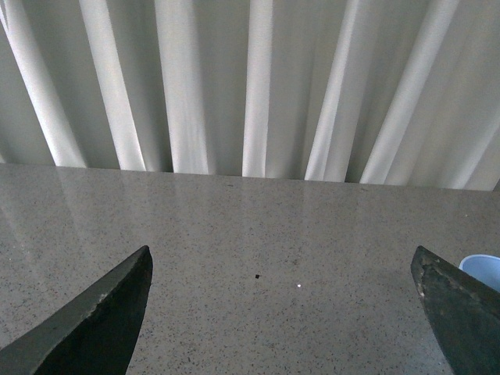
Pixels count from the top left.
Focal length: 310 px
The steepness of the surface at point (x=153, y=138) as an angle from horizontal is 88°.
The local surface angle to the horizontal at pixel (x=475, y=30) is 80°.
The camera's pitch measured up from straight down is 59°.
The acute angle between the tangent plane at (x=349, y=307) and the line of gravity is 90°.
